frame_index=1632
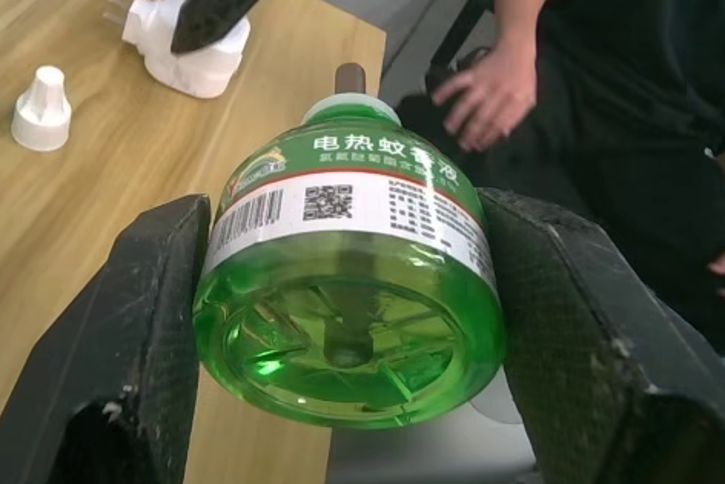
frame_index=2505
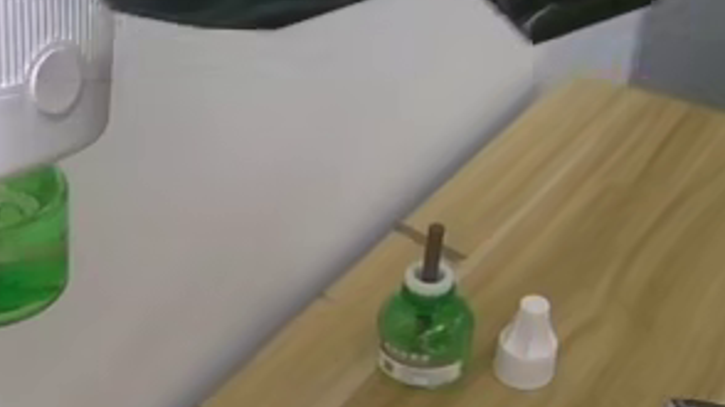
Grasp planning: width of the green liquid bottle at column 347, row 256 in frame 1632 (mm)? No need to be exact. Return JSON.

{"result_mm": 39}

